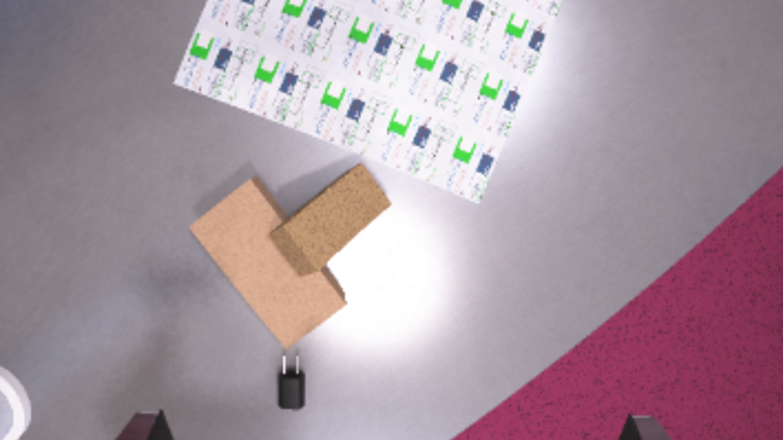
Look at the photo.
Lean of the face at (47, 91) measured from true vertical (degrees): 90
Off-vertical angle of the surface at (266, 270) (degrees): 90
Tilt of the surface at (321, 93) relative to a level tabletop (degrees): 0
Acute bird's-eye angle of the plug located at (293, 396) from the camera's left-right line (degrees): 87
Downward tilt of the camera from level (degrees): 80
